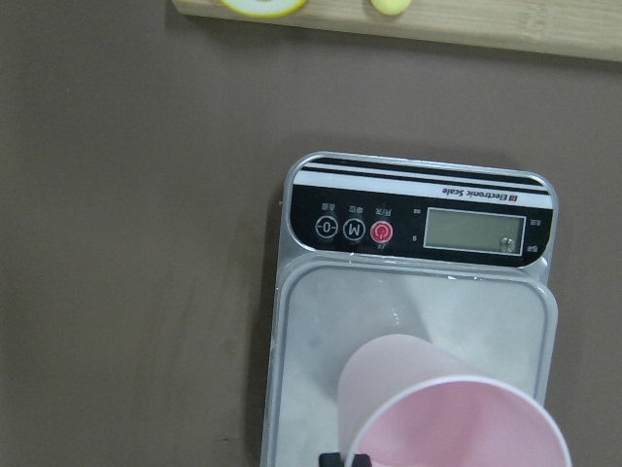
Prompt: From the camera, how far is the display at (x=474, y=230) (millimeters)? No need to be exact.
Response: 241 millimetres

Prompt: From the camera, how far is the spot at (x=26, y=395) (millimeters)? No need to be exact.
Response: 258 millimetres

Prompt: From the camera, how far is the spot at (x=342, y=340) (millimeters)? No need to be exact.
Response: 226 millimetres

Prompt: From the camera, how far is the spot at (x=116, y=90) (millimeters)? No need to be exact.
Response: 241 millimetres

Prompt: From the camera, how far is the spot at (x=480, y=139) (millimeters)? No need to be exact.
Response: 258 millimetres

